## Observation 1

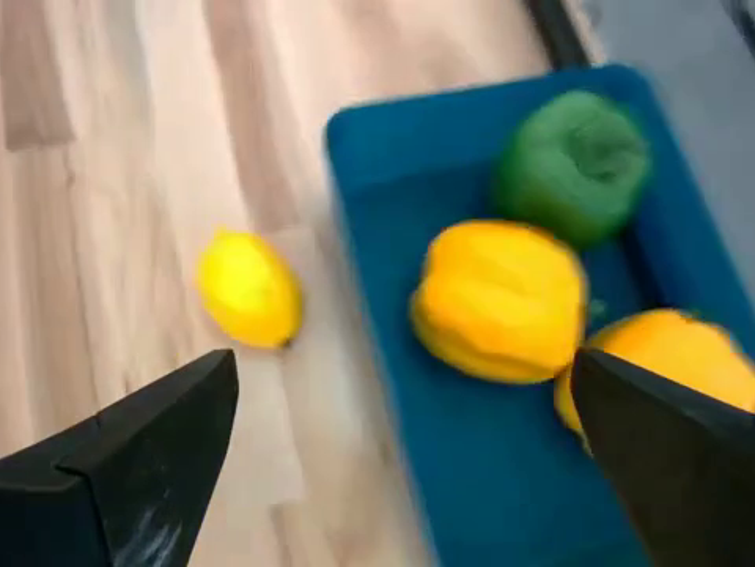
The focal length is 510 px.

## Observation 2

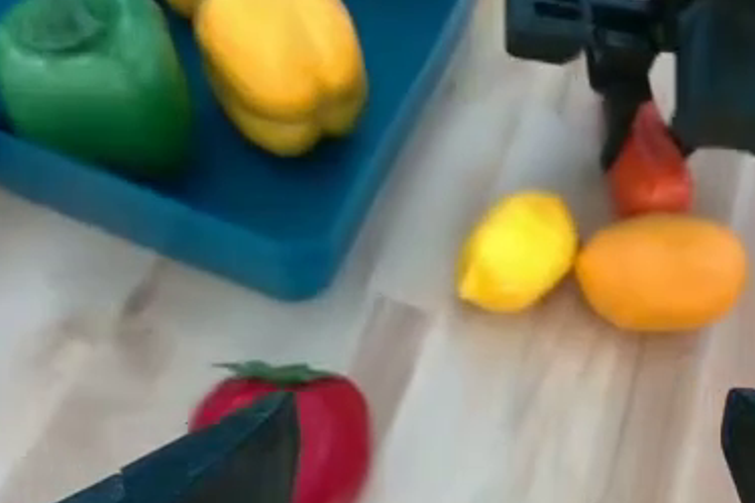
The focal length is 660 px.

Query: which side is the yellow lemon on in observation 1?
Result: left
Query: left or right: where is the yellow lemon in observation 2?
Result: right
